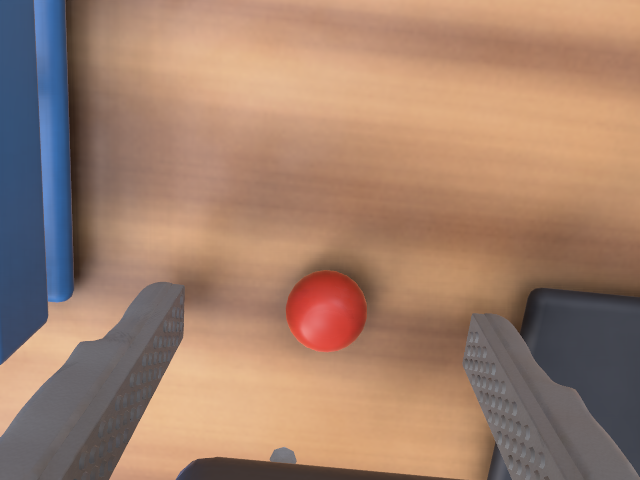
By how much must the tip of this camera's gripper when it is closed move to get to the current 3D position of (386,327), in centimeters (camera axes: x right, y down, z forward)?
(1.9, 0.3, 1.7)

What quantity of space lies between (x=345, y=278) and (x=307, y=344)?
0.071ft

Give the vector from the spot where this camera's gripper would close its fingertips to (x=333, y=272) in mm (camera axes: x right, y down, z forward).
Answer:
(2, -15, 1)

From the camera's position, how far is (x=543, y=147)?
166 mm

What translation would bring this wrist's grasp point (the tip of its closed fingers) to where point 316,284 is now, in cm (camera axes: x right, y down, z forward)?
(-0.3, -1.2, -0.4)

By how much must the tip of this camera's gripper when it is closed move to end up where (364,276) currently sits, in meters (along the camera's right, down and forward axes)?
(0.012, -0.013, 0.011)

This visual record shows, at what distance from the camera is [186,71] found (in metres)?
0.161

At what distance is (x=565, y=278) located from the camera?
0.178 meters

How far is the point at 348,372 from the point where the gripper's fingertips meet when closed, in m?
0.029

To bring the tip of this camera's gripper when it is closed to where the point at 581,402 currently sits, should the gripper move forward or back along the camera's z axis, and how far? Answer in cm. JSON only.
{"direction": "back", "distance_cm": 4.4}

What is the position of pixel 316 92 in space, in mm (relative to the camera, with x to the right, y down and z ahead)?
(-1, -41, 162)

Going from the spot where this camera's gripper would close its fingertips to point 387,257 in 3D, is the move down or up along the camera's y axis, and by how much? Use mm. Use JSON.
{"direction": "up", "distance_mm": 19}

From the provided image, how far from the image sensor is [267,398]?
192 mm

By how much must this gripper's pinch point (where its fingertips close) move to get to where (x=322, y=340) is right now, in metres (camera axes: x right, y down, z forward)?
(-0.001, 0.004, -0.004)

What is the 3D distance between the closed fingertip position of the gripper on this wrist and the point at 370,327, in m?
0.022

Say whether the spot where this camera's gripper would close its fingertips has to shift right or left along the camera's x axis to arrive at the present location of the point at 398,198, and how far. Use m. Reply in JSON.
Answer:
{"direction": "right", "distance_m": 0.021}

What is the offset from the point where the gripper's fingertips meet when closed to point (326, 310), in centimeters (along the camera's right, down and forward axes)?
(0.0, -0.5, -0.7)

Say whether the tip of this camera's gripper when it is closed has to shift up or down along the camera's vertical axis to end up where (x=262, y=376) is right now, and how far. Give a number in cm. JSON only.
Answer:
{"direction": "down", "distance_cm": 2.0}

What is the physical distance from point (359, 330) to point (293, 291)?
0.86 inches

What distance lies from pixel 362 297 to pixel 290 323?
2.2 centimetres
